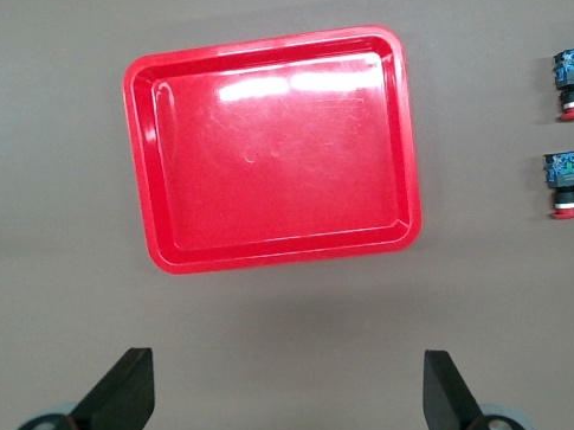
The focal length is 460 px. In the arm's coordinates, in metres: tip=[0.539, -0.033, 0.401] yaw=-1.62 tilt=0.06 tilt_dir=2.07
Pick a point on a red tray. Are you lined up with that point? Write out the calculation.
Red tray: at (273, 148)
Spot straight below the gripper: (328, 196)
Offset right in the image ≈ -0.066 m
Offset up in the image ≈ 0.060 m
Image right, in the arm's axes = (cos(yaw), sin(yaw)) = (cos(-1.62), sin(-1.62)) = (-0.049, -0.999)
Image up, in the arm's axes = (-sin(yaw), cos(yaw)) = (0.999, -0.049)
Move = offset right × image right + offset up × image up = -0.066 × (-0.049, -0.999) + 0.060 × (0.999, -0.049) = (0.063, 0.063) m
Goal = tip + move = (0.539, -0.033) + (0.063, 0.063) = (0.602, 0.030) m
Distance to move = √(0.063² + 0.063²) = 0.089 m
Lined up (within 0.02 m)? 0.089 ≥ 0.02, so no
